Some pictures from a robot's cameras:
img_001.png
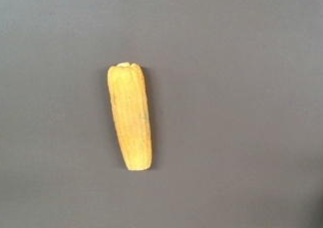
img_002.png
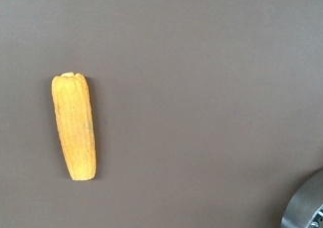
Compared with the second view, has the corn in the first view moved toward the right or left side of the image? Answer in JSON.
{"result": "right"}
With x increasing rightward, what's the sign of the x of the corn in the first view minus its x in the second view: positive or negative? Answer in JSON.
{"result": "positive"}
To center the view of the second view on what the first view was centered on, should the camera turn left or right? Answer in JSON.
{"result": "left"}
